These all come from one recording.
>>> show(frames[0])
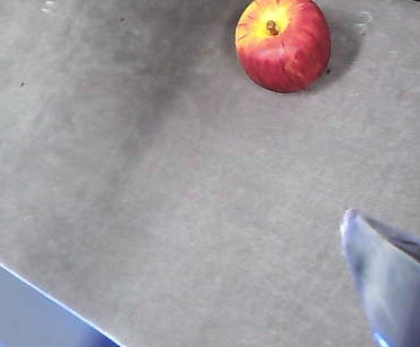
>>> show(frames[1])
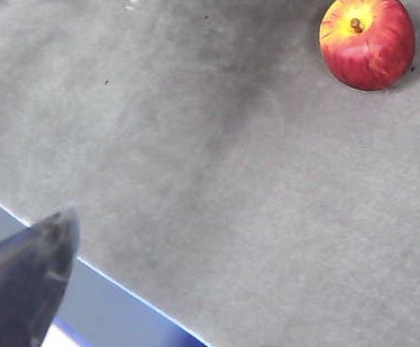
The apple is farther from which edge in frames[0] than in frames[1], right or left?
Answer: right
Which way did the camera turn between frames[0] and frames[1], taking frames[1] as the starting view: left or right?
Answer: right
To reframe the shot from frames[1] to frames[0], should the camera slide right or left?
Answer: right
